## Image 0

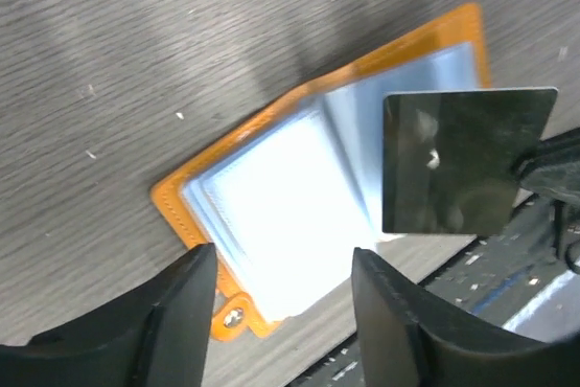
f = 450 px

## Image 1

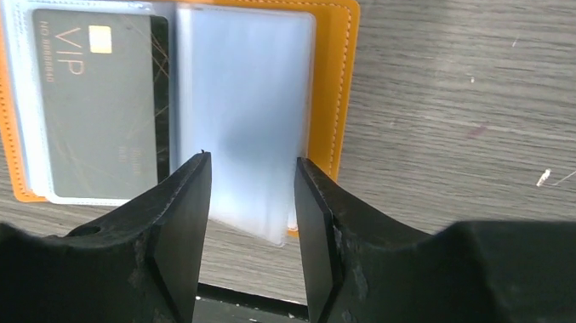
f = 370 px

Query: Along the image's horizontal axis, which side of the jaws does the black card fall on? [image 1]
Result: left
